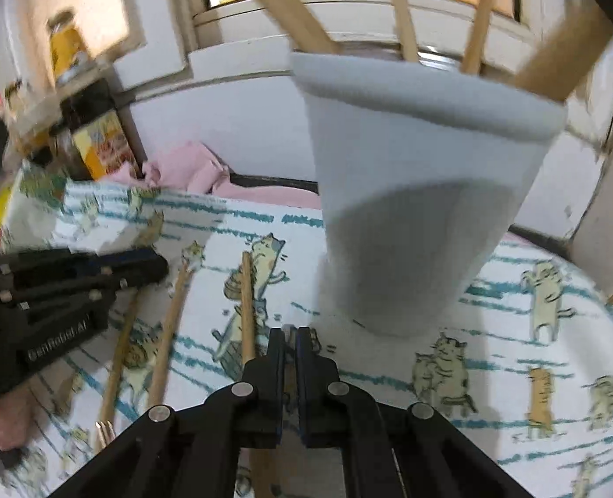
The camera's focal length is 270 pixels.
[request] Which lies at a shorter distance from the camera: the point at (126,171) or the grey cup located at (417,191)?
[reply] the grey cup located at (417,191)
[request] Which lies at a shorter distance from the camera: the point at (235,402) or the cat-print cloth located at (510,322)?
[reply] the point at (235,402)
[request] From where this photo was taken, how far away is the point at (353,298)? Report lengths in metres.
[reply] ~0.119 metres
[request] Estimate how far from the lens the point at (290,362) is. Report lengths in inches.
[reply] ~4.7 inches
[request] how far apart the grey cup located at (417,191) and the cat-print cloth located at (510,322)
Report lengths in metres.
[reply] ~0.121 metres
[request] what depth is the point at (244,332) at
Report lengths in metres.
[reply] ~0.128 metres
